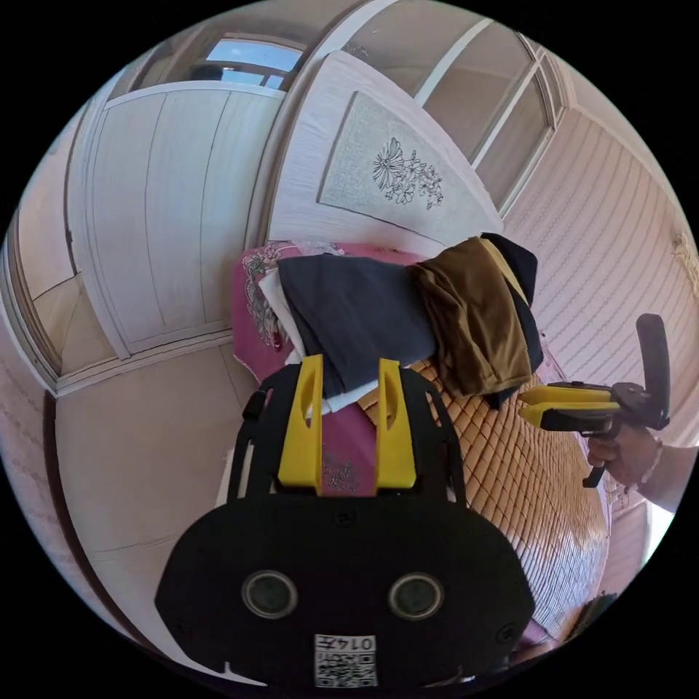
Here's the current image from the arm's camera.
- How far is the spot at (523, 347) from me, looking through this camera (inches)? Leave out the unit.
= 12.0
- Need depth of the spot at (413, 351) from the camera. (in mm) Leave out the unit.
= 287
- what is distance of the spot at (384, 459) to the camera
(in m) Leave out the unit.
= 0.067
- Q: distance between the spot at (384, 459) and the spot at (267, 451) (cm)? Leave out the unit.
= 4.3
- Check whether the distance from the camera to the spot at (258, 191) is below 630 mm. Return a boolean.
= True
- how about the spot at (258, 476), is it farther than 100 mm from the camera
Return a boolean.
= False
